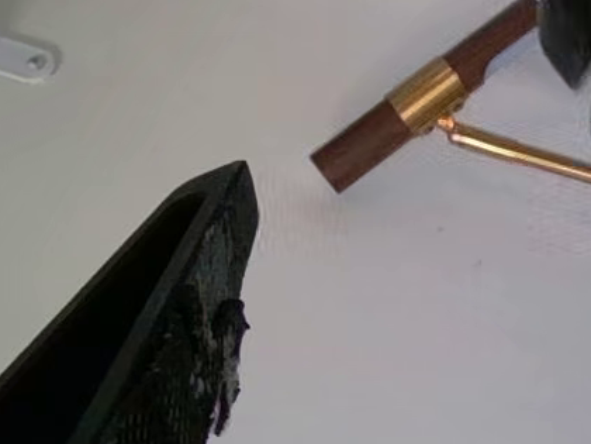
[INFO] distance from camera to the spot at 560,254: 0.644 m
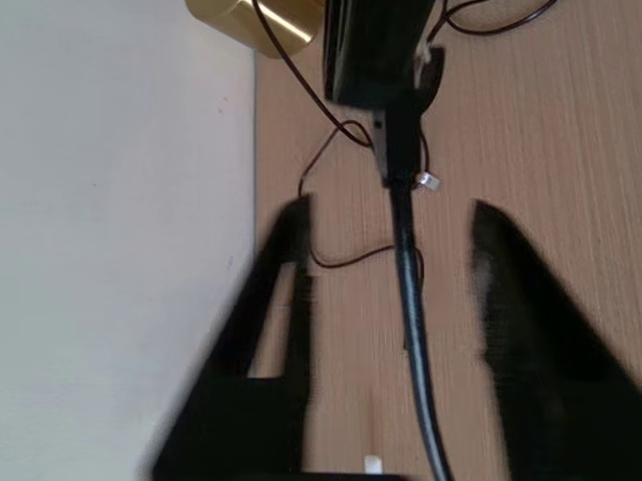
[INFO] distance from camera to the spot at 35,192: 0.449 m
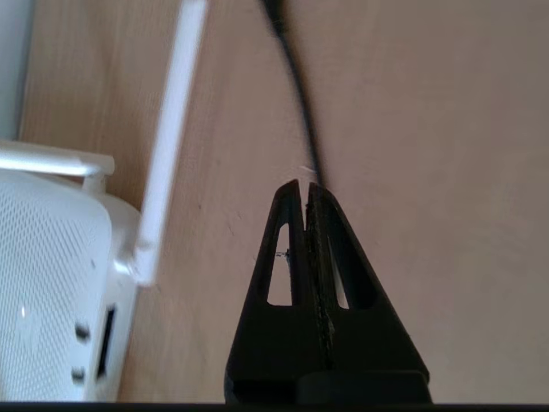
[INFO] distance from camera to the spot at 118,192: 0.255 m
